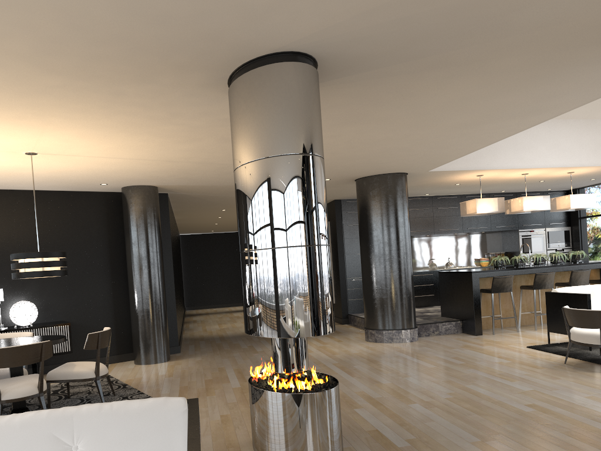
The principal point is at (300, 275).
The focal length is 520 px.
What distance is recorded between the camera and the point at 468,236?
12.7 m

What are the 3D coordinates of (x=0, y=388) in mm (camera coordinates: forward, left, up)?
(4769, 2763, -1042)

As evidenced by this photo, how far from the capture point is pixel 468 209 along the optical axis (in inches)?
360

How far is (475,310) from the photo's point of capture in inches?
337

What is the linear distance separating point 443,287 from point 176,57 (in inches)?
287

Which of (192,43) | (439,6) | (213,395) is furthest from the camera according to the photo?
(213,395)

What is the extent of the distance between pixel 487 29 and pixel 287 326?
2.23m

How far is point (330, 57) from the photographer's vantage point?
11.4 feet

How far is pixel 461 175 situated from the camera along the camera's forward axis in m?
9.11

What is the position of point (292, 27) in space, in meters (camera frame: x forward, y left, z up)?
(3.00, 0.05, 1.43)

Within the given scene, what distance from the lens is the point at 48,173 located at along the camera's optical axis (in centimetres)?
658

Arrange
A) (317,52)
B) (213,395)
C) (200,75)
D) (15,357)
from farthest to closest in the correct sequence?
(213,395)
(15,357)
(200,75)
(317,52)

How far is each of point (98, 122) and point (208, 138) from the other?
1.15 m

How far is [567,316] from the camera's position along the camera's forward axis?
5.94m

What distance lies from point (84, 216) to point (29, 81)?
4786 millimetres

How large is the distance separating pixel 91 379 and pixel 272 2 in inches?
168

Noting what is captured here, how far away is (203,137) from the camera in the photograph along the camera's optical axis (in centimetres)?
533

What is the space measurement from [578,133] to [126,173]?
7510 millimetres

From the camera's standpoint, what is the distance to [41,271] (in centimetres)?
528

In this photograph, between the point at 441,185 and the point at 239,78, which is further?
the point at 441,185

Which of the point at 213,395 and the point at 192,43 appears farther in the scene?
the point at 213,395

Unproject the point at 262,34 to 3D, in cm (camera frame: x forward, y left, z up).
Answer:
(306, 22, 142)
